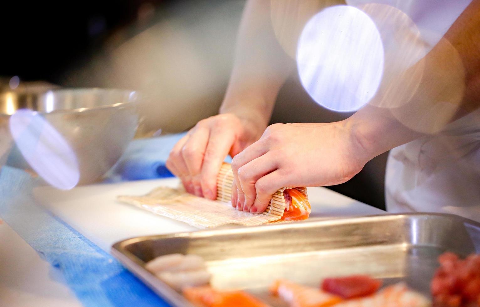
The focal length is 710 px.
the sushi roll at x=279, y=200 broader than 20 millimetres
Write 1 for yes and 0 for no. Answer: 1
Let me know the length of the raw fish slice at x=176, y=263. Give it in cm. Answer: Best guess, 7.0 centimetres.
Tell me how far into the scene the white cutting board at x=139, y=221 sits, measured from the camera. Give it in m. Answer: That's 1.116 metres.
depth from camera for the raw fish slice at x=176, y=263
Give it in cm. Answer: Looks like 83.1 centimetres.
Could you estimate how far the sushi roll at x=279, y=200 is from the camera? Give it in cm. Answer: That's 106.7 centimetres.
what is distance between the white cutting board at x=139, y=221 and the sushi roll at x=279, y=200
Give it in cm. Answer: Around 22.6 centimetres.
